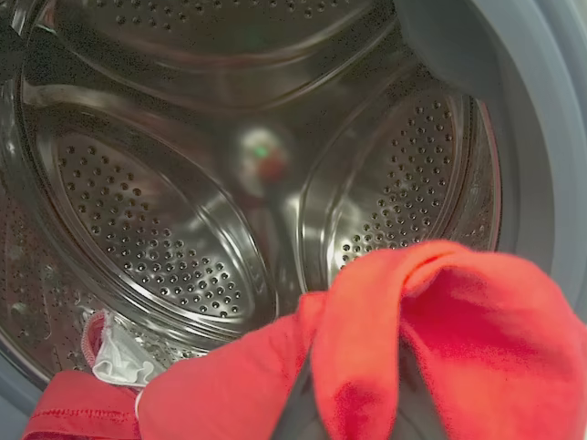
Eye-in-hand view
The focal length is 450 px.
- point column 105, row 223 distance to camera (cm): 55.8
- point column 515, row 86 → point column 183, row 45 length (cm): 37.7
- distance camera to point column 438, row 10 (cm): 17.0
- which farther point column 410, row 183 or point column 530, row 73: point column 410, row 183
